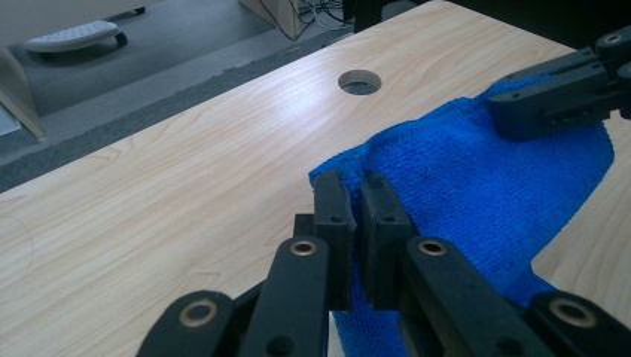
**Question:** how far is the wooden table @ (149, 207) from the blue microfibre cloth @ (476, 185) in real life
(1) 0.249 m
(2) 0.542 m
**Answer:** 1

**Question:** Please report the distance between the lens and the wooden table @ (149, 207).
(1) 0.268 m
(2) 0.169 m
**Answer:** 1

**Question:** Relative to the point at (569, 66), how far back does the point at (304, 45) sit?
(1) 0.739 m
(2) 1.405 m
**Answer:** 2

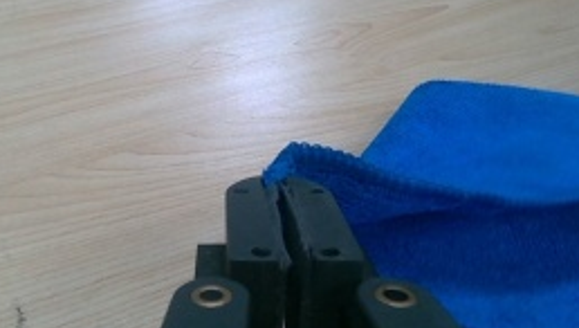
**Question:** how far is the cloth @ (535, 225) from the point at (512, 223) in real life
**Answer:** 0.011 m

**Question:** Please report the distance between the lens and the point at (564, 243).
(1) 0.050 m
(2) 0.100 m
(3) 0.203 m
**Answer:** 3

